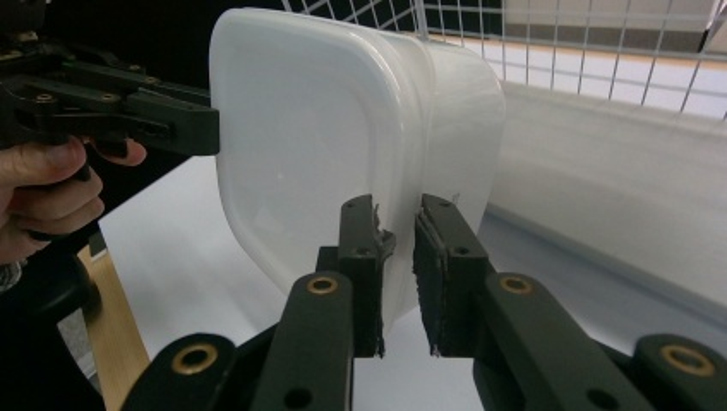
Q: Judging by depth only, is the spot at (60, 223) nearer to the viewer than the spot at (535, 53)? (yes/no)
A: yes
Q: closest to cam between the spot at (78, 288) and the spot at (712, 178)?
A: It looks like the spot at (712, 178) is nearer.
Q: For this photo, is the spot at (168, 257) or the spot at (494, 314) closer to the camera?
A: The nearer one is the spot at (494, 314).
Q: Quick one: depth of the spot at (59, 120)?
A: It's roughly 6.2 inches from the lens.
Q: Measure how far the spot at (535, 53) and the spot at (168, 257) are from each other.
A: Close to 17.9 inches.
